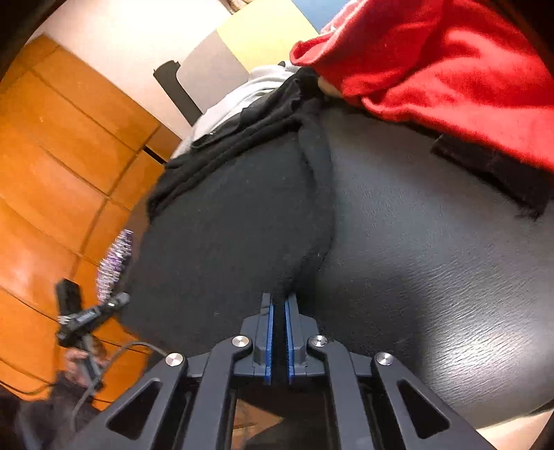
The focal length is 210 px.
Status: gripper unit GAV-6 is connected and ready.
Operator: Which object, the spot at pixel (382, 386) or the point located at (432, 260), has more distance to the camera?
Robot: The point located at (432, 260) is the farther one.
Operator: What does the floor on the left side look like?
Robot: The floor is covered in orange-brown tiles.
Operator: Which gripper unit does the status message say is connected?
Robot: The connected gripper unit is GAV-6.
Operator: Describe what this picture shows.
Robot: A tilted view from a gripper camera shows dark cloth and a smooth black surface, with red fabric at the upper right, a tiled floor on the left and another robot gripper at the left edge.
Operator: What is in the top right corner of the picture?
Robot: It is a piece of bright red fabric.
